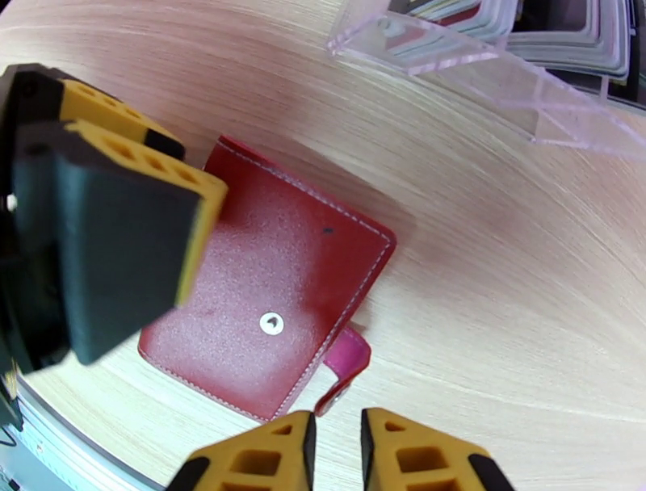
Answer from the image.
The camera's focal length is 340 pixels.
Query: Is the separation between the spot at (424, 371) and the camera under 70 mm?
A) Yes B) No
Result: B
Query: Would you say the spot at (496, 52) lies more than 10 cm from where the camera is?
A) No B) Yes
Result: A
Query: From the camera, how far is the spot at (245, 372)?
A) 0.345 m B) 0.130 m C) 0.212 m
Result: B
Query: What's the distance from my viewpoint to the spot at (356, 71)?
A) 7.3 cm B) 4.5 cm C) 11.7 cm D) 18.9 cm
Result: C
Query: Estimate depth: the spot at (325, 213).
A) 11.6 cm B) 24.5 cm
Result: A
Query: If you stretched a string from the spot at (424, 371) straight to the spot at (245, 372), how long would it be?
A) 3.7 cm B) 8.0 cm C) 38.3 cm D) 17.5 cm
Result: B
